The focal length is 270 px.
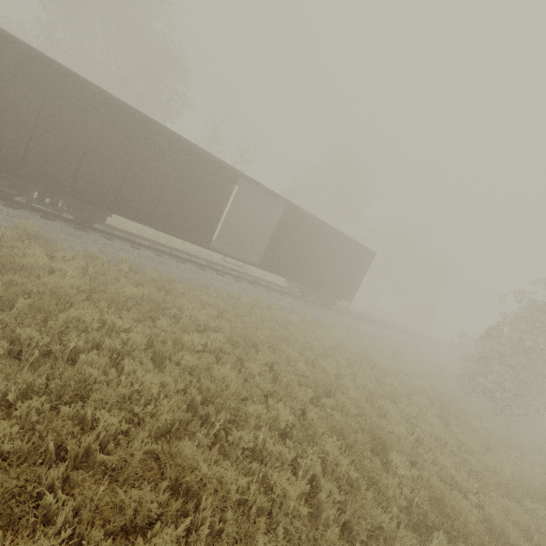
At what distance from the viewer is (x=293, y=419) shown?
5.62 m

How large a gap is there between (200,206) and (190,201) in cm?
43

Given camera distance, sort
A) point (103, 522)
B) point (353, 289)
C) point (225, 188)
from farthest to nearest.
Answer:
point (353, 289) → point (225, 188) → point (103, 522)

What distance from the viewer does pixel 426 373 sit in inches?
570

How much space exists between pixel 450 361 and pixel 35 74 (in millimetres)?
29605

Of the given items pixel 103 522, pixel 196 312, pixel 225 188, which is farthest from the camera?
pixel 225 188

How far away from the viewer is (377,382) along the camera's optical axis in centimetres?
1097

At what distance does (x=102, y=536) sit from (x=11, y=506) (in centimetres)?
88

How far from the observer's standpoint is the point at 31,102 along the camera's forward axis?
26.8 feet

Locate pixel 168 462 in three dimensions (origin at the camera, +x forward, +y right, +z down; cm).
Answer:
(352, -135, 245)

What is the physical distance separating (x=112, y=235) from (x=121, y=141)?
3734 millimetres

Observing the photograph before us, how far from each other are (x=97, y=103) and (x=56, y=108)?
116cm

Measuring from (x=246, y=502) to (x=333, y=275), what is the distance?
13.9m

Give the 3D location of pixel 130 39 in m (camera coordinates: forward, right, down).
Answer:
(21.89, -11.39, -18.71)

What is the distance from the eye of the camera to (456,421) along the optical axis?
364 inches

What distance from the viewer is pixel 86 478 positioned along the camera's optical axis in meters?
3.28

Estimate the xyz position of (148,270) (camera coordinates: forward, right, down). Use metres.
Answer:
(10.41, -4.77, -0.08)

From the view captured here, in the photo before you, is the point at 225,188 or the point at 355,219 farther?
the point at 355,219

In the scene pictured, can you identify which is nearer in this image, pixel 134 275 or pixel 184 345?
pixel 184 345

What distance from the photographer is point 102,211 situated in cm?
1042

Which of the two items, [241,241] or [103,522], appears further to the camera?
[241,241]

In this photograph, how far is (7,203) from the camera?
9.29 m

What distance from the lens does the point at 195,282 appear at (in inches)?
455
